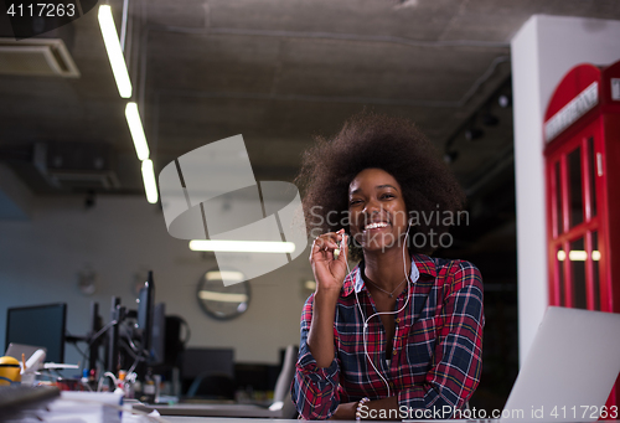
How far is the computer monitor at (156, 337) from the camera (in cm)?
360.4
